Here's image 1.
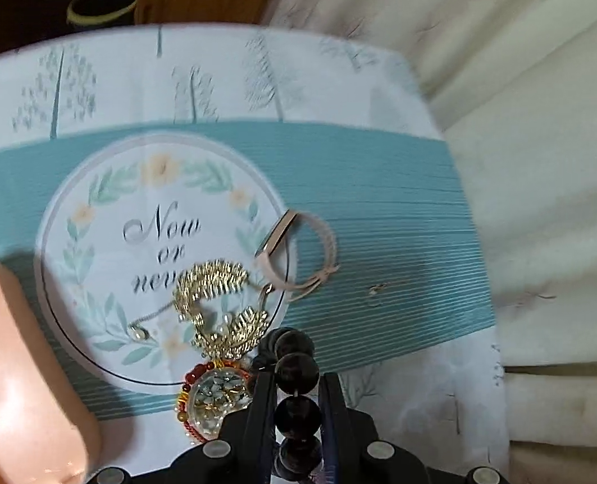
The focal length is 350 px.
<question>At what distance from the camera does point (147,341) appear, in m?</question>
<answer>0.219 m</answer>
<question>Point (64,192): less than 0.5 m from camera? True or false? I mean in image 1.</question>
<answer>true</answer>
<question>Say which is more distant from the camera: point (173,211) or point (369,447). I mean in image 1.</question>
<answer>point (173,211)</answer>
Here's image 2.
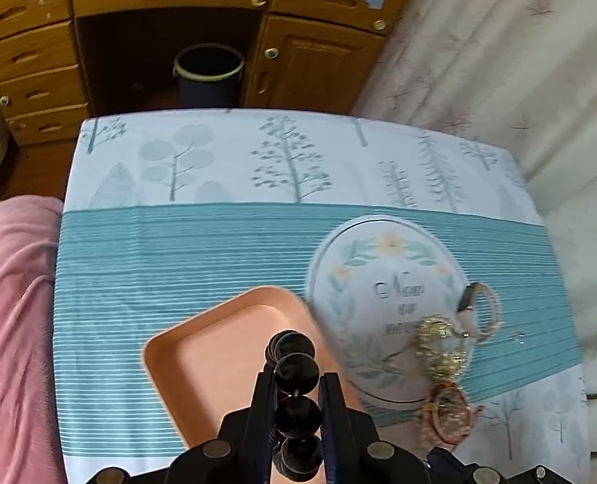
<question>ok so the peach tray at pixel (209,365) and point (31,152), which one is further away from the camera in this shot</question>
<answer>point (31,152)</answer>
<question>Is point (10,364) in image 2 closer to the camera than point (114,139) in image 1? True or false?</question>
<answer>false</answer>
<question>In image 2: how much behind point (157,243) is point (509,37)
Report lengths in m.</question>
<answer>0.186 m</answer>
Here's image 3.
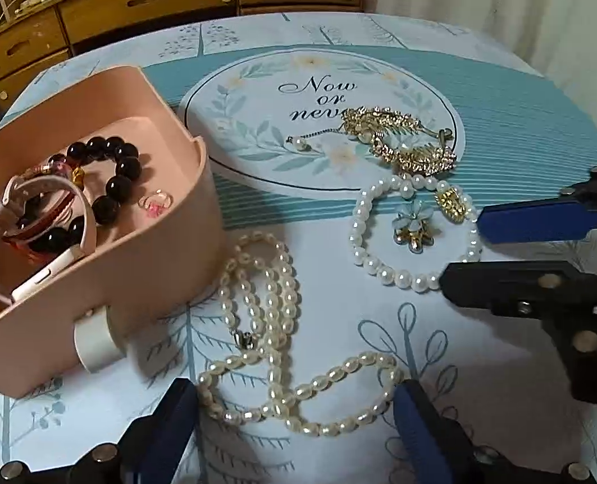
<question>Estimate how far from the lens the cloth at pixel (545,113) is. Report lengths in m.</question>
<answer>0.268 m</answer>
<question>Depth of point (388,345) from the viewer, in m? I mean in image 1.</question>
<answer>0.288 m</answer>
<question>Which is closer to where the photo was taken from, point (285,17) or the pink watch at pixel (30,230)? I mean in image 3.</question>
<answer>the pink watch at pixel (30,230)</answer>
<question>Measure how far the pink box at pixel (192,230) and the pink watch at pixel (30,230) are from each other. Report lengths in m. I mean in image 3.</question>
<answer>0.100 m</answer>
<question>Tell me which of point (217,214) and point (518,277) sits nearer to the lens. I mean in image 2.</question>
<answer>point (217,214)</answer>
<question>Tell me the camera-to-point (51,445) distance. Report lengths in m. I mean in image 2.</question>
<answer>0.320 m</answer>
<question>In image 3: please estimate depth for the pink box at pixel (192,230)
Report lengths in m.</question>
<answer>0.118 m</answer>
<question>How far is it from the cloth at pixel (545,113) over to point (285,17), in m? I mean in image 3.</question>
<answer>0.316 m</answer>
